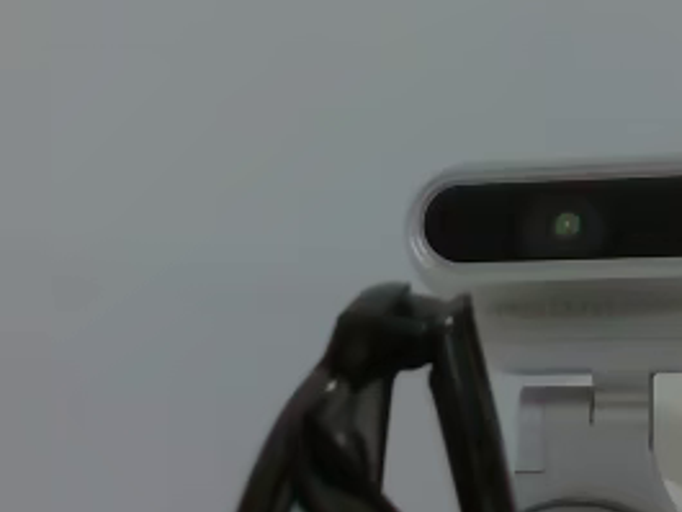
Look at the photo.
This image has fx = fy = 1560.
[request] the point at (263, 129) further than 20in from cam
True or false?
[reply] True.
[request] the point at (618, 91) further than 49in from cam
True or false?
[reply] False.
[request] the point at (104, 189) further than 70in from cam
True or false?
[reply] False.
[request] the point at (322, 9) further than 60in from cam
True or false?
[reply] False.
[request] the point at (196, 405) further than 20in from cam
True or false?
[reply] True.
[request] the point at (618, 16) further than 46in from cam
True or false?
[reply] False.
